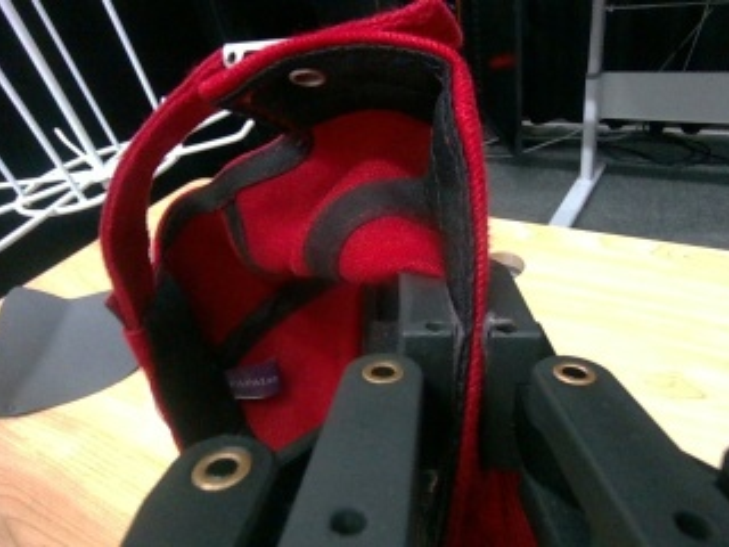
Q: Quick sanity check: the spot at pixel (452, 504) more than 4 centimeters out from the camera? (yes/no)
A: yes
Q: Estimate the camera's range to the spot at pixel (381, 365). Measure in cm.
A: 7.5
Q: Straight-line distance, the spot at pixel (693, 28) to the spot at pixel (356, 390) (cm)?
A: 201.7
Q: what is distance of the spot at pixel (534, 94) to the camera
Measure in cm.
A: 209.0
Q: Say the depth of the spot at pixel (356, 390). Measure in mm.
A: 69
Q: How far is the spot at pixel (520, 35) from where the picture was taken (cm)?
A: 148.0
